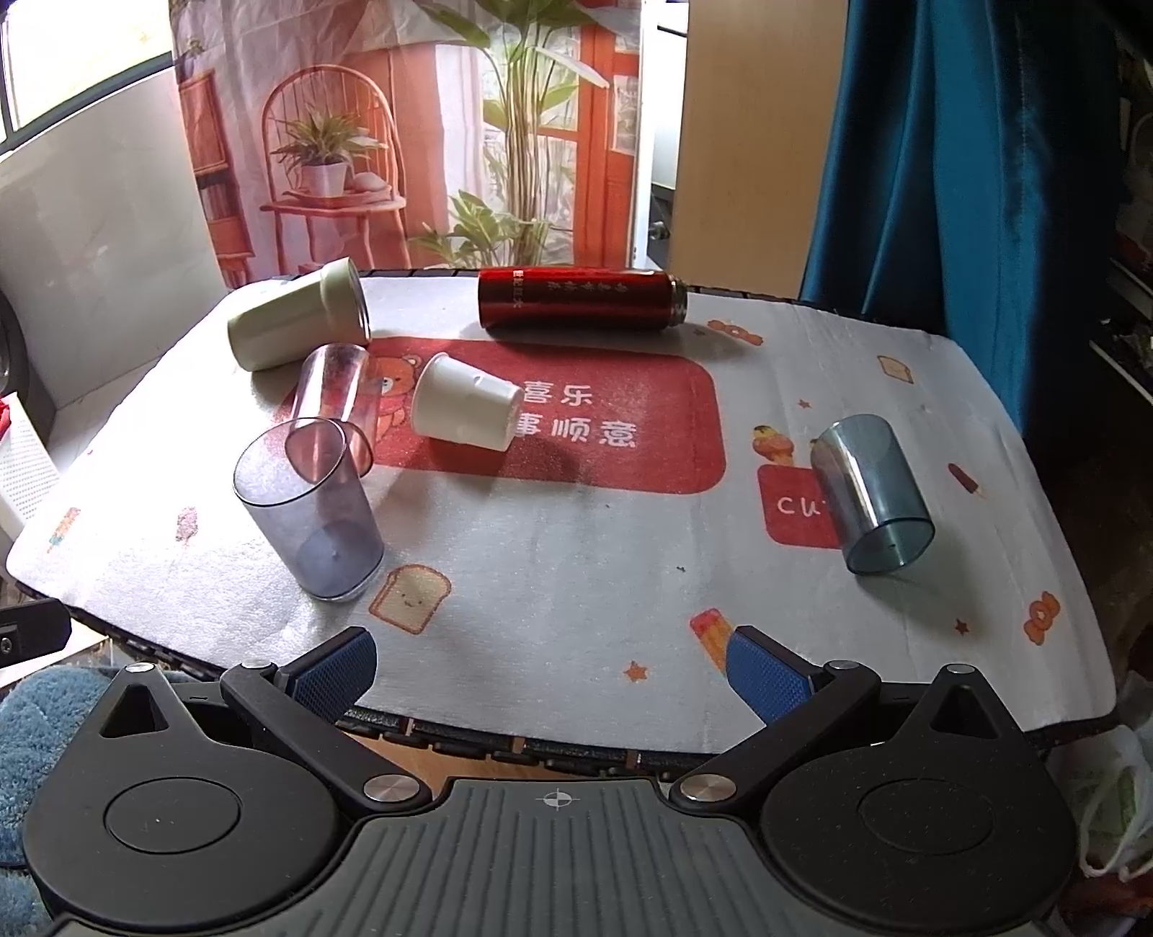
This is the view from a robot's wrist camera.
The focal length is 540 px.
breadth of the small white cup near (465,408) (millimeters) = 74
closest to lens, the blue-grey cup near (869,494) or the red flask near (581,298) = blue-grey cup
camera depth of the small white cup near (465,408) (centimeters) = 36
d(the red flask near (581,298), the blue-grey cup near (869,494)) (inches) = 12
